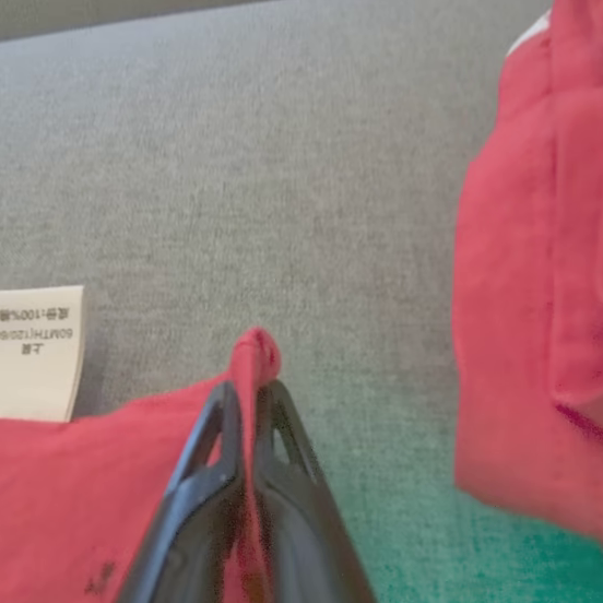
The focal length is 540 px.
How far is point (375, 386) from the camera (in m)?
0.118
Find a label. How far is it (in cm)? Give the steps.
Pixel: (24, 385)
Edges: (20, 418), (26, 289)
Size in pixels = sqrt((26 - 20)^2 + (418 - 289)^2) = 129 px
Actual size: about 3.1 cm
Depth = focal length * actual size / size in pixels = 540 * 3.1 / 129 = 13.0 cm
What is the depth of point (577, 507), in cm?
7.2
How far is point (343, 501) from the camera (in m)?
0.107
